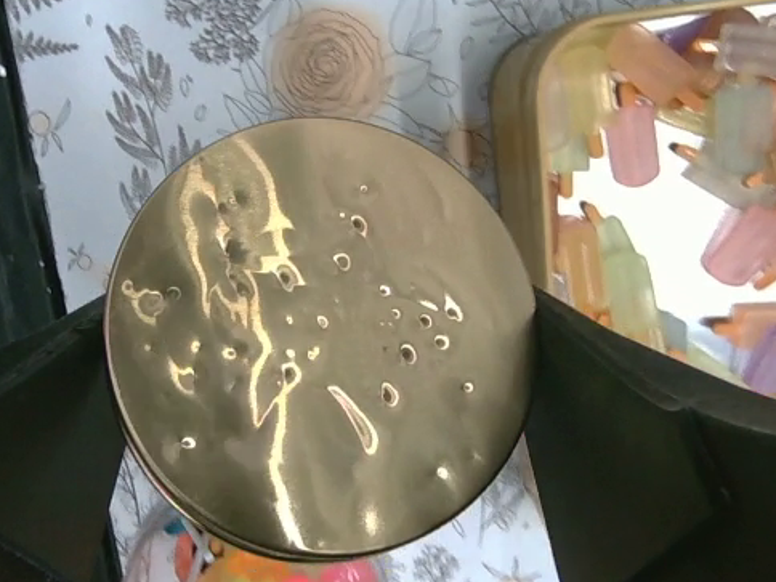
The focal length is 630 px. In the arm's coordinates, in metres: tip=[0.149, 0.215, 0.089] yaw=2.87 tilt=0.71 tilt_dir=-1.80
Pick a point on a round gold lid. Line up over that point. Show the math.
Round gold lid: pixel (321, 299)
Going straight down, the gripper lands at: (328, 298)
Error right in the picture ≈ 0.000 m
Error up in the picture ≈ 0.009 m
Picture right, in the arm's axes = (cos(yaw), sin(yaw)) = (cos(2.87), sin(2.87)) = (-0.963, 0.268)
Picture up, in the arm's axes = (-sin(yaw), cos(yaw)) = (-0.268, -0.963)
Move = error right × picture right + error up × picture up = 0.000 × (-0.963, 0.268) + 0.009 × (-0.268, -0.963) = (-0.002, -0.009) m
Goal = tip + move = (0.149, 0.215) + (-0.002, -0.009) = (0.147, 0.206) m
Distance to move = √((-0.002)² + (-0.009)²) = 0.009 m
Lined up before moving (within 0.02 m)? 0.009 < 0.02, so yes
